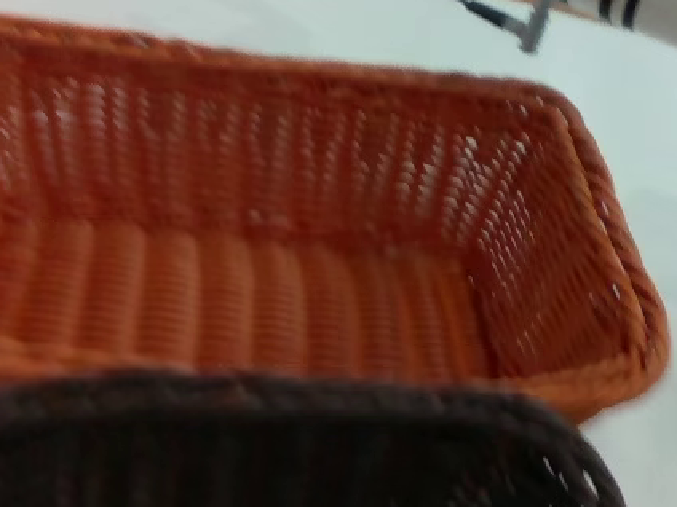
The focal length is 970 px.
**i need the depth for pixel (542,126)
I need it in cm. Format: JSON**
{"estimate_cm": 44.4}

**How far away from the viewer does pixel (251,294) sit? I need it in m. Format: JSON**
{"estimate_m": 0.446}

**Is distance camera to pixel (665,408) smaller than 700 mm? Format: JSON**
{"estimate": true}

